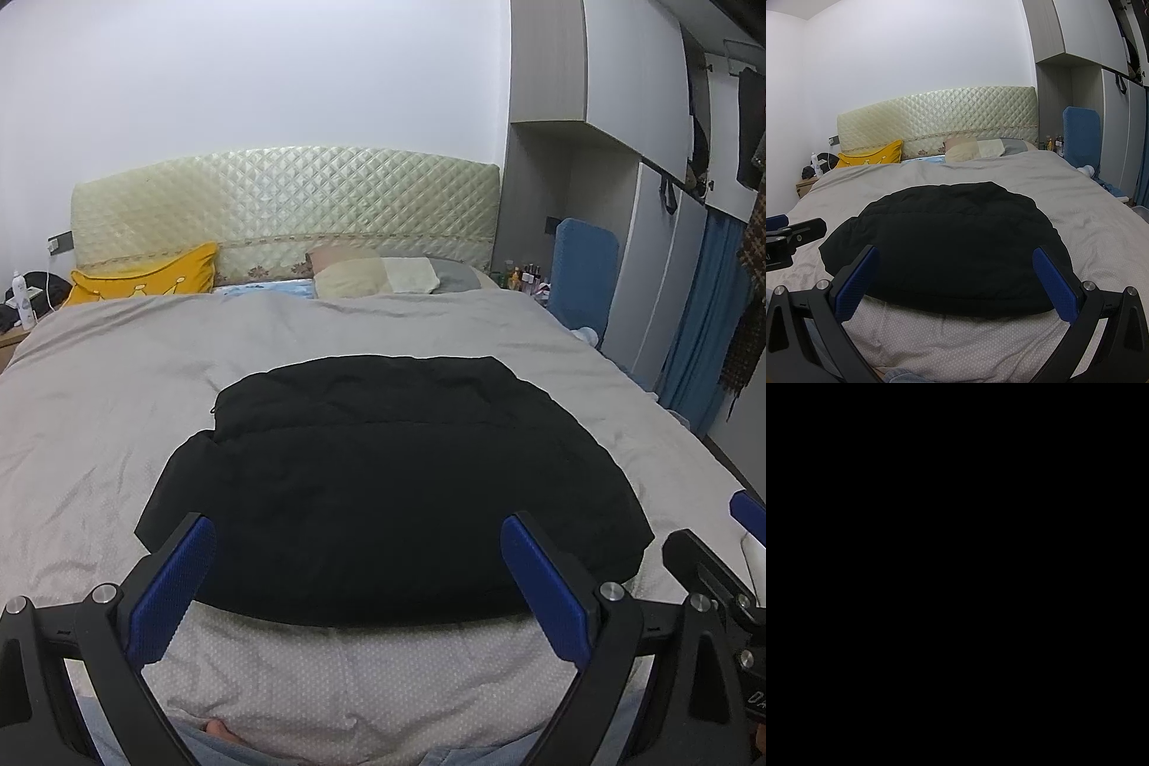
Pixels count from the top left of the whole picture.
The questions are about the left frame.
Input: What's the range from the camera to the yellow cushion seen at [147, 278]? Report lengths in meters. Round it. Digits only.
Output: 1.05
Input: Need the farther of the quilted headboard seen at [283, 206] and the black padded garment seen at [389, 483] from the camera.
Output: quilted headboard
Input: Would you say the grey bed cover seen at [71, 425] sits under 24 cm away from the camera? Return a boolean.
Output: False
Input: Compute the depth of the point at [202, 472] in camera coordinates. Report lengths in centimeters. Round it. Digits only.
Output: 31
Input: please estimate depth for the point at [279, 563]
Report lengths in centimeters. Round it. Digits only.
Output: 27
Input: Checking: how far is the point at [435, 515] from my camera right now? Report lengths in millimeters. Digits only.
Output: 299
